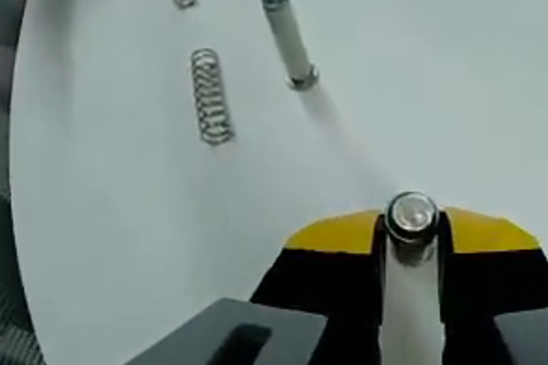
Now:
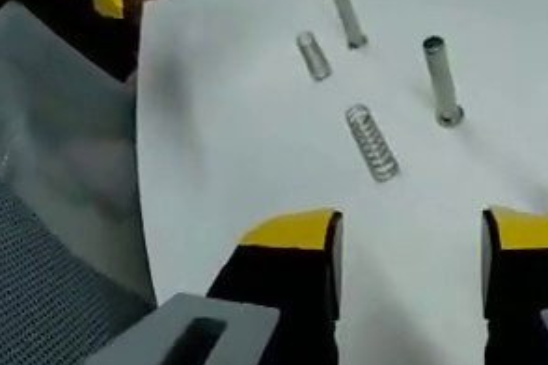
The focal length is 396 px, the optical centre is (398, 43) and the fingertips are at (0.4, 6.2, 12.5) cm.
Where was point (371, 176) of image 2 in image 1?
[202, 137]
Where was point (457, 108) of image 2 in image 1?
[311, 69]
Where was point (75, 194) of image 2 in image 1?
out of view
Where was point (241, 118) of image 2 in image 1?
[103, 42]
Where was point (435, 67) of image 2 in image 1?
[277, 25]
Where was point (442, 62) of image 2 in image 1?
[287, 19]
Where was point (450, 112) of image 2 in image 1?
[301, 73]
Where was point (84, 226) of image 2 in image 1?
out of view
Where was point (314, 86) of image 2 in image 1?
[175, 15]
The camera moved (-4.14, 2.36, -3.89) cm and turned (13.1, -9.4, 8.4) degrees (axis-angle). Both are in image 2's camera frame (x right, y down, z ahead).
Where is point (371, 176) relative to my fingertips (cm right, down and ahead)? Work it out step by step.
In image 1: (202, 137)
Lens distortion: too large to triangulate
Estimated depth ≈ 21.4 cm
Right of the camera ≈ -1.5 cm
Down from the camera ≈ 7.5 cm
From the fingertips = (right, down, depth) − fingertips = (-1.5, 7.5, 21.4) − (0.4, 6.2, 12.5) = (-1.9, 1.3, 8.9) cm
Would the fingertips close on that exact spot? no
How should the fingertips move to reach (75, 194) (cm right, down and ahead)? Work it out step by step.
In image 1: out of view, so can't triangulate
Estimated depth ≈ 20.6 cm
Right of the camera ≈ -24.2 cm
Down from the camera ≈ 11.4 cm
From the fingertips = (right, down, depth) − fingertips = (-24.2, 11.4, 20.6) − (0.4, 6.2, 12.5) = (-24.6, 5.2, 8.1) cm
Would the fingertips close on that exact spot? no
